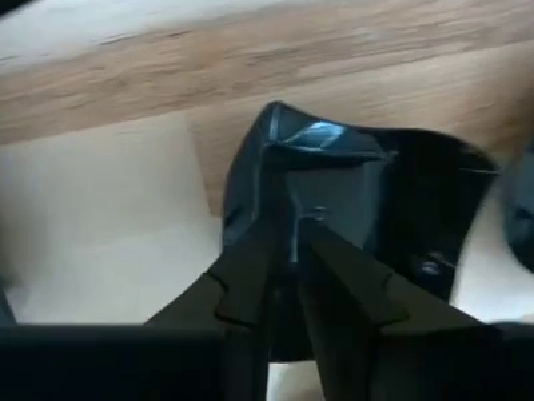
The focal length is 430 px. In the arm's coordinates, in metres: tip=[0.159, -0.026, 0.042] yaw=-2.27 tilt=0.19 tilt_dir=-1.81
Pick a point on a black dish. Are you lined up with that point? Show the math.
Black dish: at (361, 209)
Going straight down, the gripper lands at: (268, 208)
Error right in the image ~ 0.029 m
Error up in the image ~ -0.002 m
Image right, in the arm's axes = (cos(yaw), sin(yaw)) = (cos(-2.27), sin(-2.27)) = (-0.644, -0.765)
Image up, in the arm's axes = (-sin(yaw), cos(yaw)) = (0.765, -0.644)
Move = error right * image right + error up * image up = 0.029 * (-0.644, -0.765) + (-0.002) * (0.765, -0.644) = (-0.020, -0.021) m
Target = tip + move = (0.159, -0.026) + (-0.020, -0.021) = (0.139, -0.047) m
Distance to move = sqrt((-0.020)**2 + (-0.021)**2) = 0.029 m
Lined up (within 0.02 m)? 0.029 >= 0.02, so no
